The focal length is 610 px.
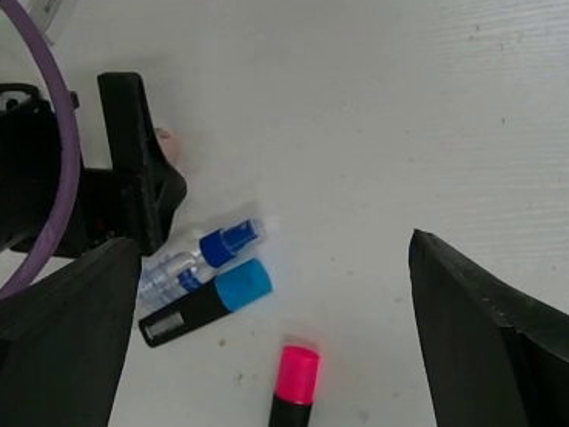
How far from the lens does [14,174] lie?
0.28m

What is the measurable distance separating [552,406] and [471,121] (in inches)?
12.73

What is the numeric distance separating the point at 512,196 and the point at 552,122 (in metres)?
0.05

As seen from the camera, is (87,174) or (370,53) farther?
(370,53)

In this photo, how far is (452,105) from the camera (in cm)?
37.2

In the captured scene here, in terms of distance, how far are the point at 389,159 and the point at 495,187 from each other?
0.07m

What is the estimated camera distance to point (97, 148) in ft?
1.48

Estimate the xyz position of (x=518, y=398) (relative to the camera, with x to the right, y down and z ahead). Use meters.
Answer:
(0.030, 0.023, 0.078)

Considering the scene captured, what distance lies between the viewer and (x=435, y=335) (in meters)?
0.12

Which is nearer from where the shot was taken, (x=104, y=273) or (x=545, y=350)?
(x=545, y=350)

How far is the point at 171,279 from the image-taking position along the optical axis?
0.43 meters

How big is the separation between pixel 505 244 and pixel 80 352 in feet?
1.02

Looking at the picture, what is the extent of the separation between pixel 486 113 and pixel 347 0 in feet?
0.37

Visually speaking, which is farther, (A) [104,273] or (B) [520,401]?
(A) [104,273]

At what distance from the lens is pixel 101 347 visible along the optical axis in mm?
123

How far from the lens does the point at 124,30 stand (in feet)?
1.43

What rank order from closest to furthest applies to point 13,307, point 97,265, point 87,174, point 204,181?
point 13,307 → point 97,265 → point 87,174 → point 204,181

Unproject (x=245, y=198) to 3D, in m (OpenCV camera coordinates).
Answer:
(-0.026, -0.011, 0.421)

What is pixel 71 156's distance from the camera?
30.0cm

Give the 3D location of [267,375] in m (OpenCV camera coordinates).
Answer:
(-0.012, 0.112, 0.432)

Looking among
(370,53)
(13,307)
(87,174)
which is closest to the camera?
(13,307)

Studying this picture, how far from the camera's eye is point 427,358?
0.13 meters

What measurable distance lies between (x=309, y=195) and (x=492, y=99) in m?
0.13
